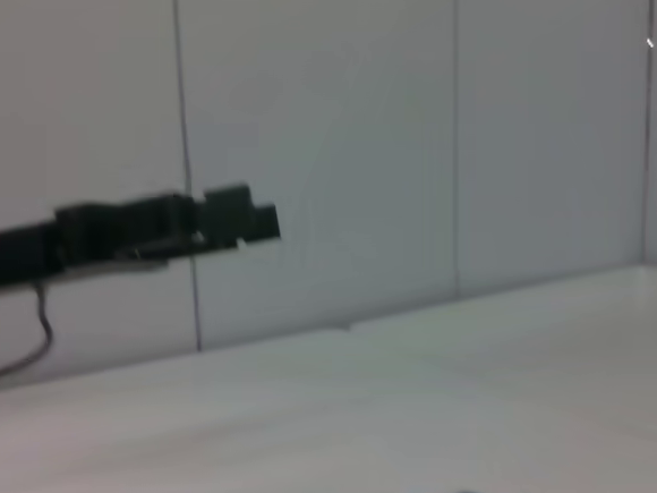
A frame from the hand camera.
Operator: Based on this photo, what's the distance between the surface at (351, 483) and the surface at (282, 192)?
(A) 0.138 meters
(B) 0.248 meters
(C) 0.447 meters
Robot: C
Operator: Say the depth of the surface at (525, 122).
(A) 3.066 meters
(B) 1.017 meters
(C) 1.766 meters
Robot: B
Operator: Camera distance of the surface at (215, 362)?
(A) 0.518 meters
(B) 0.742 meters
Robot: B
